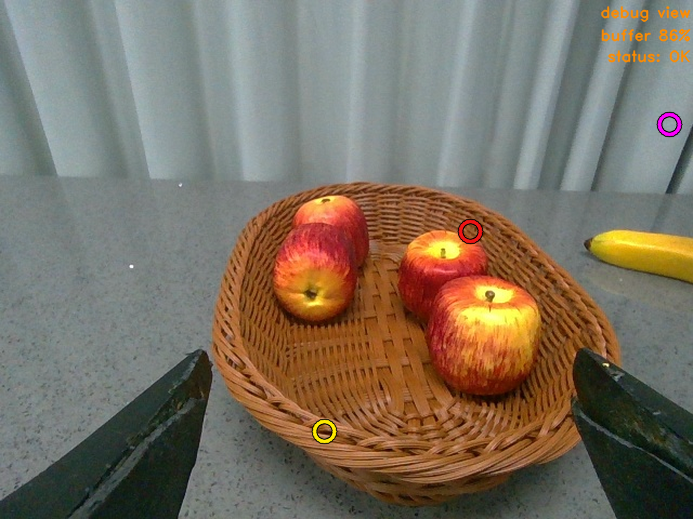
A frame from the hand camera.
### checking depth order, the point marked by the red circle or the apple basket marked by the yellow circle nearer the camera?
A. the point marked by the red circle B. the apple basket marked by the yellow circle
B

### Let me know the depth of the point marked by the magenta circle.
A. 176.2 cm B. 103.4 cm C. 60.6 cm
C

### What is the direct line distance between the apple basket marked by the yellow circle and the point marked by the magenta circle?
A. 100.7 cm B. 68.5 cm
B

